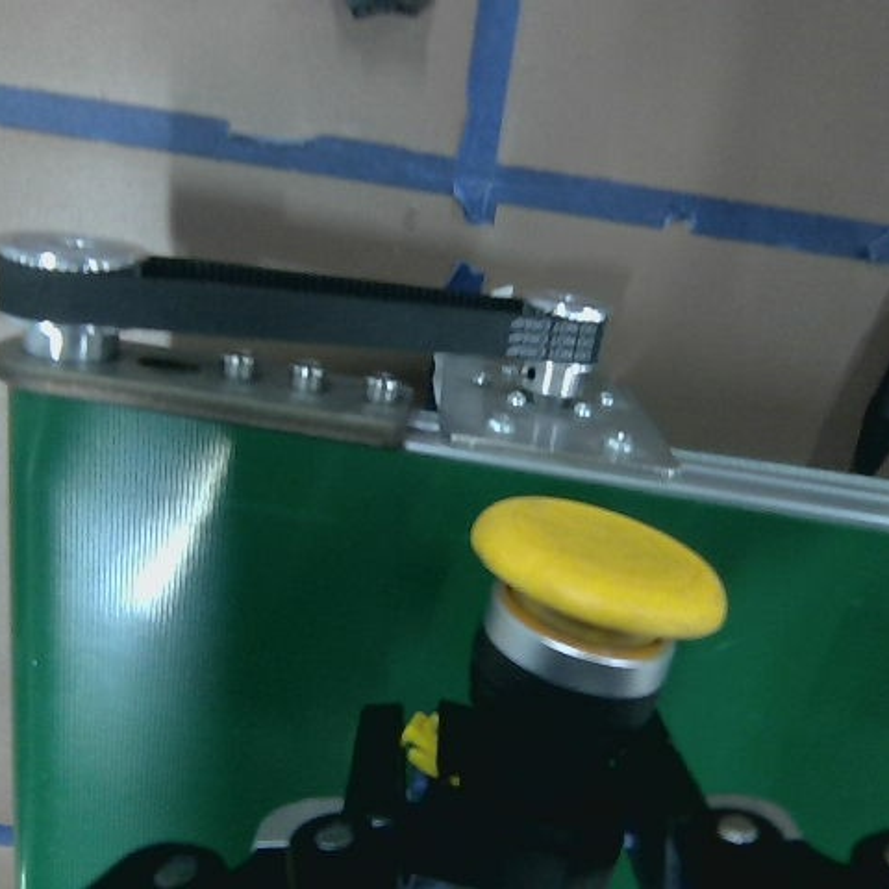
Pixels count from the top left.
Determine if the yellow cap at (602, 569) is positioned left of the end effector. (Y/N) N
